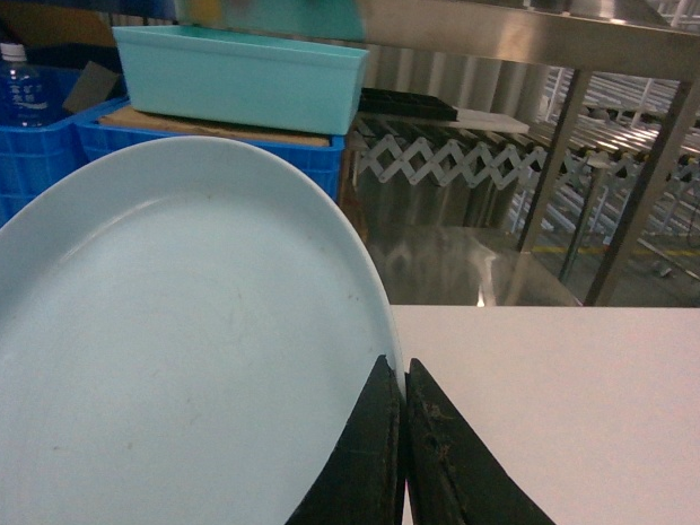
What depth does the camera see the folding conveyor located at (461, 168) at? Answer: 159.8 centimetres.
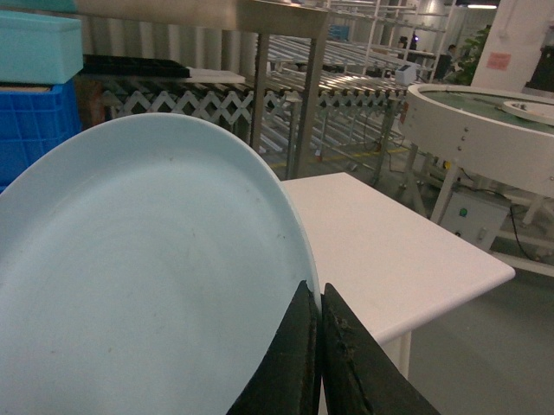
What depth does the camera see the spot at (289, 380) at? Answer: 6.5 centimetres.
